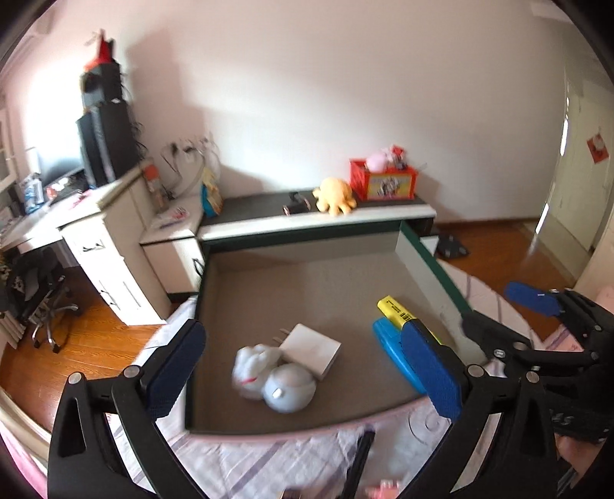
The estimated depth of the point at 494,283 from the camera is 47 inches.
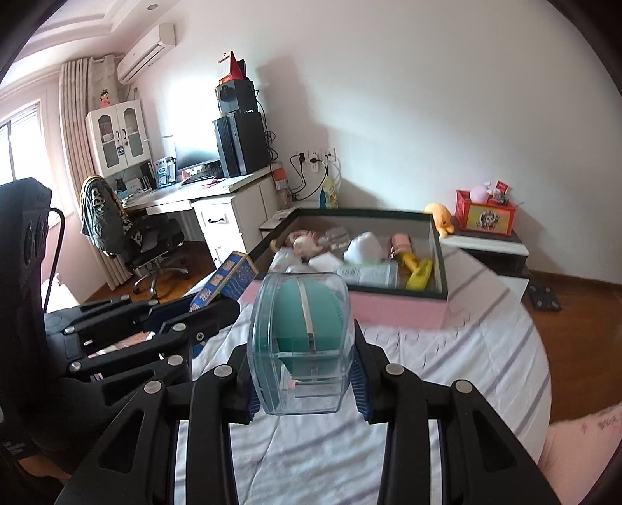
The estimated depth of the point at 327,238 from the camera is 17 inches.
